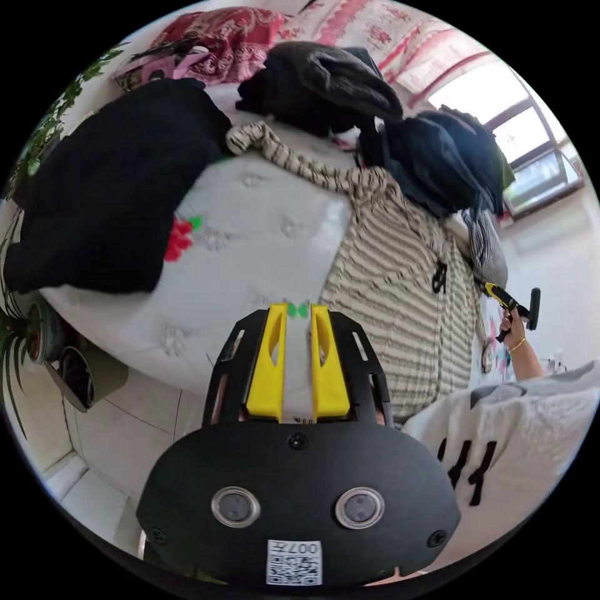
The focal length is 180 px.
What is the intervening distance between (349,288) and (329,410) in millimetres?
232

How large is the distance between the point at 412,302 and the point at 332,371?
33.2 centimetres

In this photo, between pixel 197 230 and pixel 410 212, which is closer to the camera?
pixel 197 230

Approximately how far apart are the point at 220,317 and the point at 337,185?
0.331m

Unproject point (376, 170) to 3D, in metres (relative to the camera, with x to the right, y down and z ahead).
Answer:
(0.181, -0.329, 0.333)

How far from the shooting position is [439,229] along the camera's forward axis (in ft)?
1.629

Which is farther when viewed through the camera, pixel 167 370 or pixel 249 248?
pixel 249 248

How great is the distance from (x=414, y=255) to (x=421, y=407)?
353 mm

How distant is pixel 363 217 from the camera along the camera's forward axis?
1.082ft

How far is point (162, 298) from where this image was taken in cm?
17.3

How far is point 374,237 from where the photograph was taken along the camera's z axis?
0.329 meters

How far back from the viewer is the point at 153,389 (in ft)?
2.159

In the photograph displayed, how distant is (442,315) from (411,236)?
22.2 cm

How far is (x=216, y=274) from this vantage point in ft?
0.677

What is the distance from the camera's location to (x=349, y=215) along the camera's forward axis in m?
0.318

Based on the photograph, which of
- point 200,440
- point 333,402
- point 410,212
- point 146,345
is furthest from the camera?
point 410,212

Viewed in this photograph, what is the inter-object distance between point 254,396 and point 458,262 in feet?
2.587

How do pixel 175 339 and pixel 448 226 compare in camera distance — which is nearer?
pixel 175 339

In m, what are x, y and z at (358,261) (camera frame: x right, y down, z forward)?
(0.098, -0.077, 0.295)

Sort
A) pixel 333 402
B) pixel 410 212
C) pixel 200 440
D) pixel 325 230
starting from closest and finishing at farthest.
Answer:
pixel 200 440, pixel 333 402, pixel 325 230, pixel 410 212

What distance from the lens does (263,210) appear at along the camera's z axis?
251 millimetres

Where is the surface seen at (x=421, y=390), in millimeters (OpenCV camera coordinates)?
(245, 174, 288)

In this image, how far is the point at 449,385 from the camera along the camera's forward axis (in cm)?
33.7
